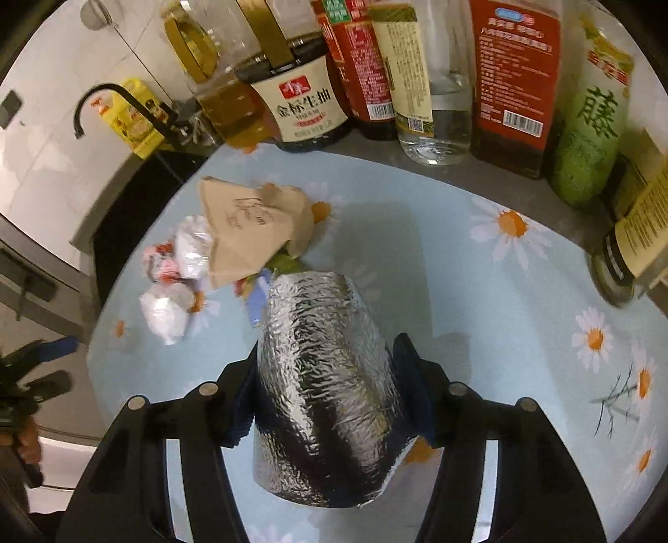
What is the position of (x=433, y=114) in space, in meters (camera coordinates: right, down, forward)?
(0.071, -0.112, 0.140)

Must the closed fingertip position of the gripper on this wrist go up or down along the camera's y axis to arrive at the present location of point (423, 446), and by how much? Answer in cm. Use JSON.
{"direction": "down", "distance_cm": 5.5}

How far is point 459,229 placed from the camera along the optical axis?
15.8 cm

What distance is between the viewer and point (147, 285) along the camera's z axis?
9.72 inches

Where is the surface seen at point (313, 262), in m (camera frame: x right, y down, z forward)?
(-0.012, -0.010, 0.183)

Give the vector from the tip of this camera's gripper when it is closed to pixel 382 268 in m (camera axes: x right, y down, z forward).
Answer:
(0.032, -0.042, 0.036)

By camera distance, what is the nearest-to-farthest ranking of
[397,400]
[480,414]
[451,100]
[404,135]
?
[480,414] < [397,400] < [451,100] < [404,135]

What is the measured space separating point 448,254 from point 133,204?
2.501 feet

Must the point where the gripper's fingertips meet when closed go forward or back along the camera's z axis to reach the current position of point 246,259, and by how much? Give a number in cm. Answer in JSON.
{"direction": "forward", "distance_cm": 3.1}

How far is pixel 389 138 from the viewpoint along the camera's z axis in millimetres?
215

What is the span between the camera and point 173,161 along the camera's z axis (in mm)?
534

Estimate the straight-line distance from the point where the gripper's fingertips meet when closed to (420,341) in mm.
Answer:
51

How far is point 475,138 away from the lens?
160 mm

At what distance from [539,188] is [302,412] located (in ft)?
0.736

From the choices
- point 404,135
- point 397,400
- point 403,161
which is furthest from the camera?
point 403,161

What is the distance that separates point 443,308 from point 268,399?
4.33 inches

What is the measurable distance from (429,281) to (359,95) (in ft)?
0.547

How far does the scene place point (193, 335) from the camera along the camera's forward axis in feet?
0.628

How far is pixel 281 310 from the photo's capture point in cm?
9.6

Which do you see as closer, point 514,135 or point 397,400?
point 397,400

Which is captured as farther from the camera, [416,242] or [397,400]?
[416,242]

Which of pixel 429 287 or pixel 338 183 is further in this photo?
pixel 338 183

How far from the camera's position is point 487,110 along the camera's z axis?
0.130 metres

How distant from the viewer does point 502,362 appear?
0.115m

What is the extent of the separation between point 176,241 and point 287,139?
0.487ft

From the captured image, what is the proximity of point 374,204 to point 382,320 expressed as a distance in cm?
9.1

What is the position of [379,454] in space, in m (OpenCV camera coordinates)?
(0.015, 0.056, 0.066)
